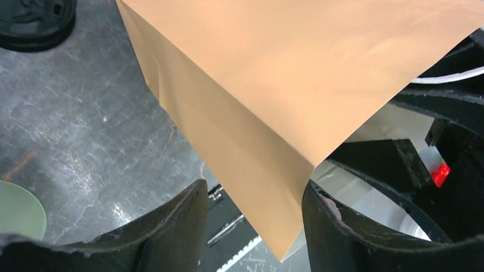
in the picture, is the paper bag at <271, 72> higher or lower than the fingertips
Higher.
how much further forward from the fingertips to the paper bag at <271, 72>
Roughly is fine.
4 centimetres.
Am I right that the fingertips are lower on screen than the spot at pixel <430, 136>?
Yes.
